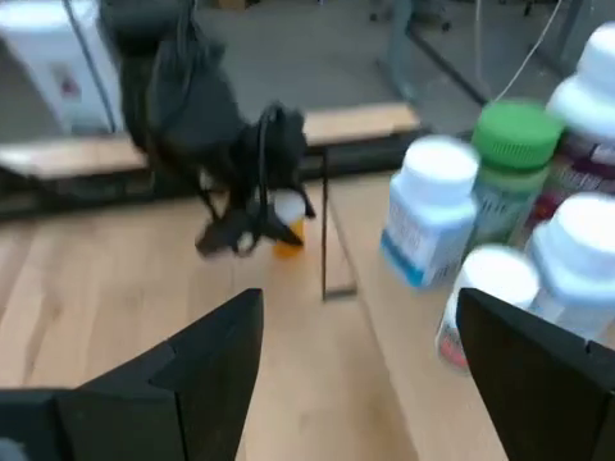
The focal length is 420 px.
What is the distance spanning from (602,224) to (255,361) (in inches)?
6.81

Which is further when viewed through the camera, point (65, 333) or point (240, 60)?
point (240, 60)

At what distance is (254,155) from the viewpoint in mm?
364

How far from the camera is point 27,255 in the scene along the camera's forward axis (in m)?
0.491

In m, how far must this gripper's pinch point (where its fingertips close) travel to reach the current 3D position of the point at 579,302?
0.136

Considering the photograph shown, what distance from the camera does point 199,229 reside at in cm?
51.4

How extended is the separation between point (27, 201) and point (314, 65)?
8.148ft

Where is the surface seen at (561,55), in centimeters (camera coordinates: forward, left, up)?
(265.6, -166.7, 114.6)

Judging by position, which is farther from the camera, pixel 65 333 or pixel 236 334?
pixel 65 333

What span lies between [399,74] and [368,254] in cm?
255.5

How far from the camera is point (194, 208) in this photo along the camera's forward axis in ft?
1.783

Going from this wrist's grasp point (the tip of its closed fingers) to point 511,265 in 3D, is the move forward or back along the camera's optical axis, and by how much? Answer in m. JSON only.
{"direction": "forward", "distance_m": 0.077}

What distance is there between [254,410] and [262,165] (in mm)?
209

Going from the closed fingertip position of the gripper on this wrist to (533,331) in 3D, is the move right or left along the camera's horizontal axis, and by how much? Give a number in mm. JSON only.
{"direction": "right", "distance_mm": 29}

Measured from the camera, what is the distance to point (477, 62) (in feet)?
9.052

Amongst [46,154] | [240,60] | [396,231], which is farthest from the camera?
[240,60]

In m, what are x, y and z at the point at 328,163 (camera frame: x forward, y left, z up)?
(0.572, -0.030, 0.092)

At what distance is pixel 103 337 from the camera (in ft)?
1.343

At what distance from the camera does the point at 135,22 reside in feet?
1.047

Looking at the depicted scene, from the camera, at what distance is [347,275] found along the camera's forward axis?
45.4 centimetres

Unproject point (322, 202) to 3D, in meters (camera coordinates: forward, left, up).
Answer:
(0.541, -0.020, 0.036)

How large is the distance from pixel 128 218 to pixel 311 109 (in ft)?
6.386

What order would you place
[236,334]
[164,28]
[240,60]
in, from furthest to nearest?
1. [240,60]
2. [164,28]
3. [236,334]

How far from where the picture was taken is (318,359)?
0.386 meters

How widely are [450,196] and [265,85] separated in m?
2.528

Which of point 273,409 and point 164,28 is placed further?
point 273,409

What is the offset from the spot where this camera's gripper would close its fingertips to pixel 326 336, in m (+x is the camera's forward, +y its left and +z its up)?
(0.293, -0.004, -0.083)
